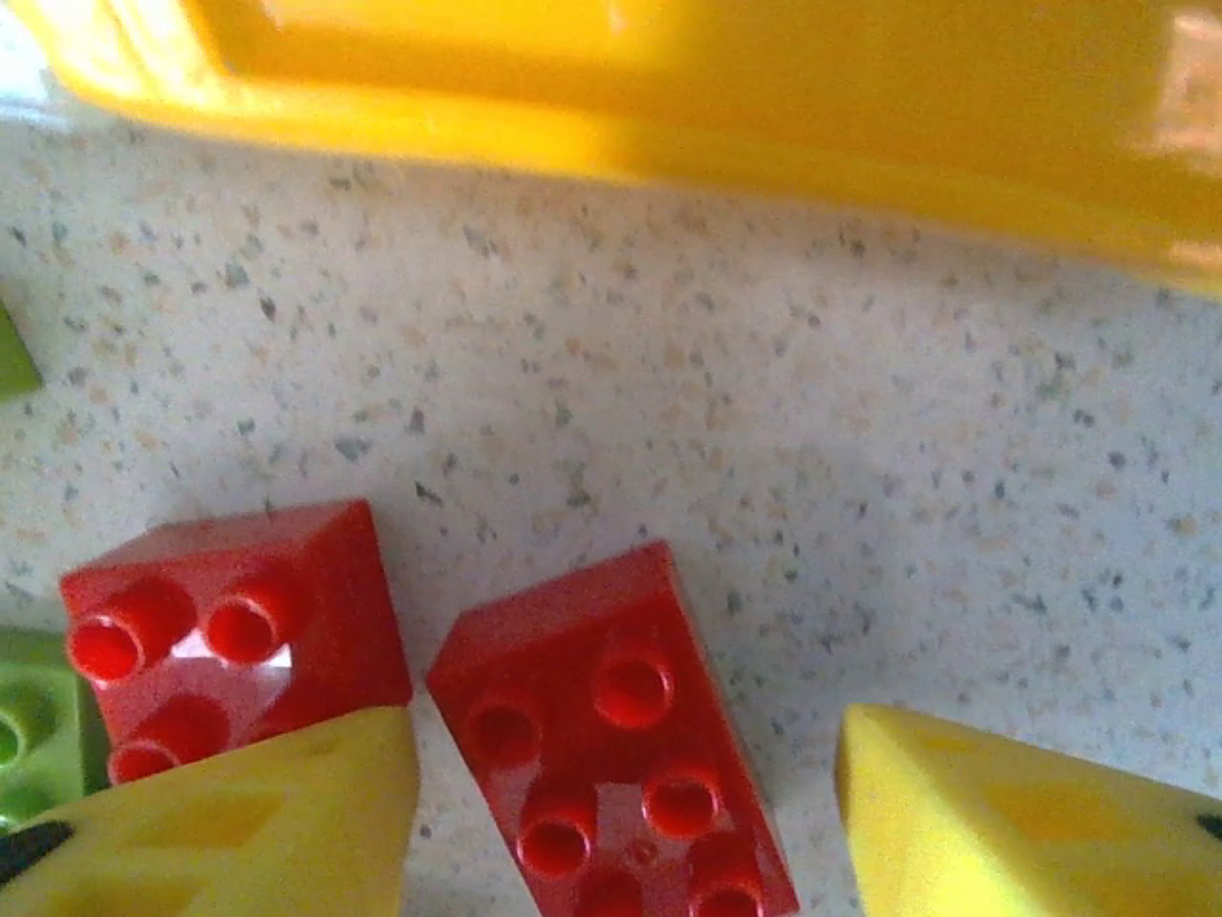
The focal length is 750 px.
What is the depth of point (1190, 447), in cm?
9.9
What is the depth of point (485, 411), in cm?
10.1
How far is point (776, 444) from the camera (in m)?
0.101
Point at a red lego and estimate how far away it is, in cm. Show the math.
Location: (602, 726)
Edge pixels: (492, 814), (730, 725)
Apparent span = √((730 − 492)² + (814 − 725)²) = 254 px
True span ≈ 3.2 cm
Depth = focal length × true span / apparent span = 750 × 3.2 / 254 = 9.4 cm
